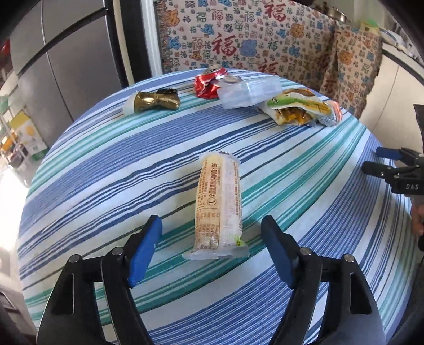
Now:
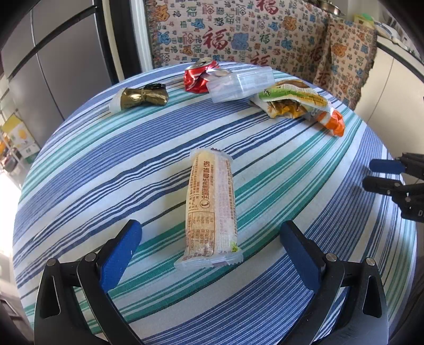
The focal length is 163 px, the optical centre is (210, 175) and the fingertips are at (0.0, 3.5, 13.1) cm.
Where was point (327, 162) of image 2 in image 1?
[331, 167]
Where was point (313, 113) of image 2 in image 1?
[318, 121]
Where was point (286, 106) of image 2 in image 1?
[293, 113]
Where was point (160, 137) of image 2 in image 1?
[173, 140]
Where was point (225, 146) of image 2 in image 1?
[234, 150]
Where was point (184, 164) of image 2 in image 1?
[195, 166]
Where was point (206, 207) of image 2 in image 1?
[212, 204]
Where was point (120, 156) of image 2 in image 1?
[134, 156]
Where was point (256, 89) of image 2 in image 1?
[265, 96]
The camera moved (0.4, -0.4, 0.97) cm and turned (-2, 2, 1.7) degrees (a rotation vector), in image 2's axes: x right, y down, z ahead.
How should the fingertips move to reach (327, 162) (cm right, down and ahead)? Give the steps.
Match in image 1: (331, 167)
Lens distortion: too large to triangulate
Depth by eye ≈ 15.5 cm
Right of the camera ≈ 13.7 cm
Down from the camera ≈ -1.6 cm
From the fingertips = (right, down, depth) - fingertips = (13.7, -1.6, 15.5) - (0.0, 3.5, 13.1) = (13.7, -5.1, 2.4) cm
Between the fingers? no
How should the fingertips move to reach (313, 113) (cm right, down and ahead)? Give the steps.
Match in image 1: (318, 121)
Lens distortion: too large to triangulate
Depth by eye ≈ 17.3 cm
Right of the camera ≈ 13.7 cm
Down from the camera ≈ -8.2 cm
From the fingertips = (right, down, depth) - fingertips = (13.7, -8.2, 17.3) - (0.0, 3.5, 13.1) = (13.7, -11.7, 4.2) cm
Between the fingers? no
